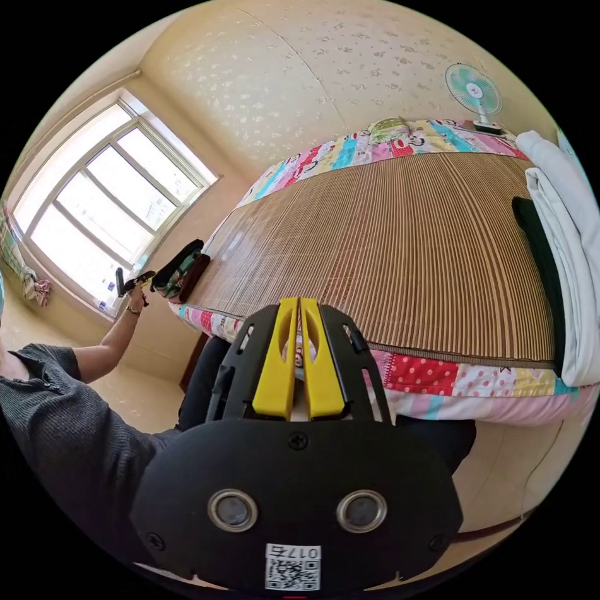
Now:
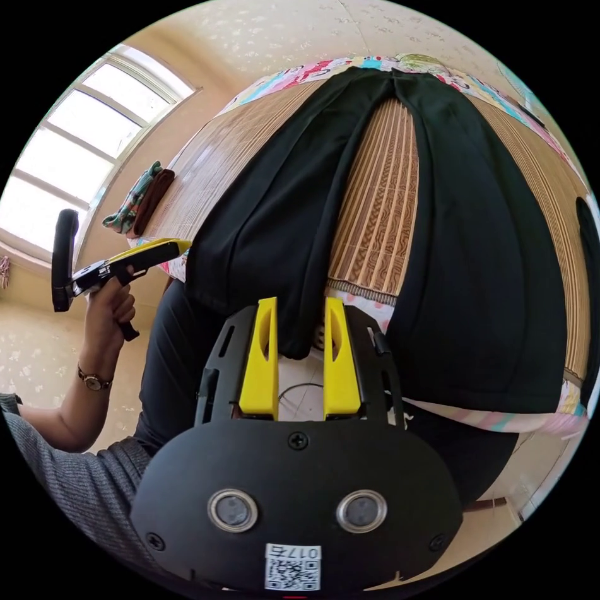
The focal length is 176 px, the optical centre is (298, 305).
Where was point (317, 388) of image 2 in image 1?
hidden
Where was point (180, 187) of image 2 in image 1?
[216, 268]
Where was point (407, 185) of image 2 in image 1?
[344, 274]
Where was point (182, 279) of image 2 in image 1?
[222, 338]
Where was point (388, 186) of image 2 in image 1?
[333, 277]
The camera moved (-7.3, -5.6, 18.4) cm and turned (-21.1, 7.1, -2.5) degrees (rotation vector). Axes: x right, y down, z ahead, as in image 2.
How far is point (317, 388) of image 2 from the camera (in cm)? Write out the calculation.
Same point in image 1: hidden, so can't triangulate
Depth by eye ≈ 77.9 cm
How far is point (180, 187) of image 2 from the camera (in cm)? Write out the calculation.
Same point in image 1: (216, 268)
Lens distortion: too large to triangulate
Depth by eye ≈ 44.6 cm
